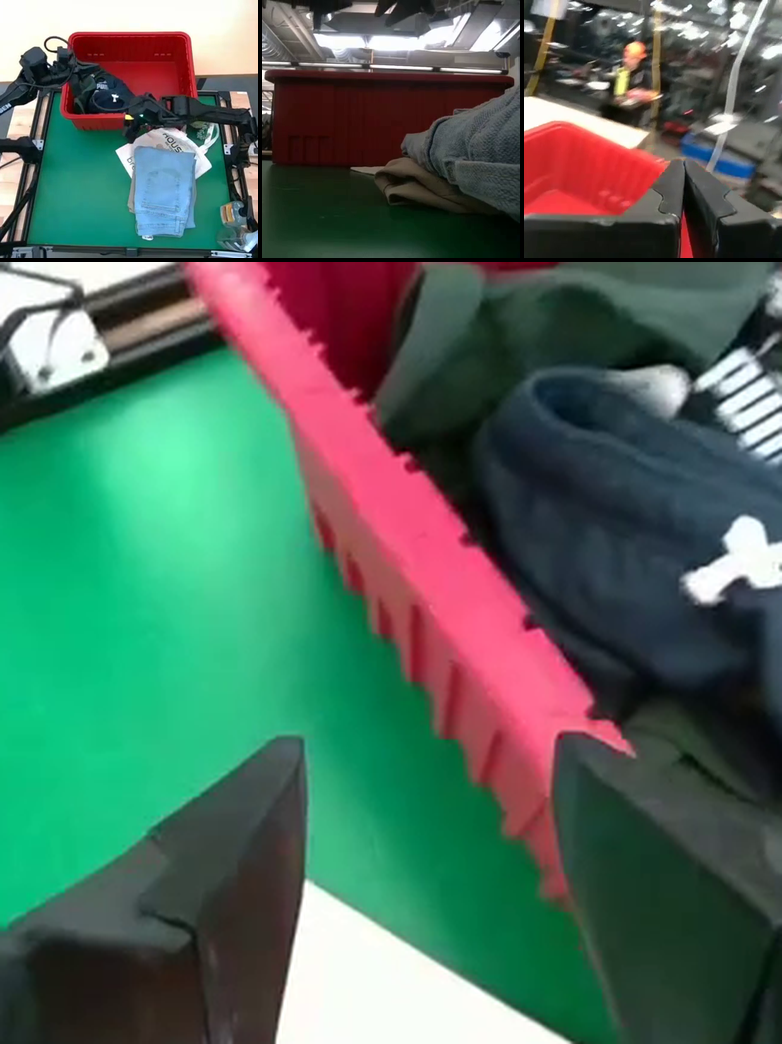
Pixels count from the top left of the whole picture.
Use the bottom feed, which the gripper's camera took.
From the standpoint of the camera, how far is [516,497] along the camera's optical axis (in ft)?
1.16

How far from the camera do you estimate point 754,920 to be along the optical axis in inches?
2.45

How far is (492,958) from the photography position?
37.1 centimetres

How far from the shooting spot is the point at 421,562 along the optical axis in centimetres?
23.2

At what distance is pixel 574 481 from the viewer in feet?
1.11

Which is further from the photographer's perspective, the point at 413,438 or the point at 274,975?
the point at 413,438

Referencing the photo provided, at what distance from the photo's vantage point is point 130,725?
413 millimetres

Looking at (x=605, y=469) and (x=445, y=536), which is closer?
(x=445, y=536)

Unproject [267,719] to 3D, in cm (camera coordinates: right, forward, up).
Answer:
(-6.7, 41.9, -3.6)

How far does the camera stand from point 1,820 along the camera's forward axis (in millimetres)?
389

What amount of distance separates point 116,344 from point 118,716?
10.26 inches

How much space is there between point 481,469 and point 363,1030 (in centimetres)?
26.3

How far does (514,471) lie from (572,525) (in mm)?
35

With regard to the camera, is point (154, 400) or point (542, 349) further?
point (154, 400)

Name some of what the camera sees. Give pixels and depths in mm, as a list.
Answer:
- navy garment (713, 534): 321 mm

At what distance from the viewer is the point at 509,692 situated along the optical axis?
0.710 ft

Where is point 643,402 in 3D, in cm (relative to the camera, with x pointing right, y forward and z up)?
(11.0, 34.6, 11.0)

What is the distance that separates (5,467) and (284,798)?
47.8 cm
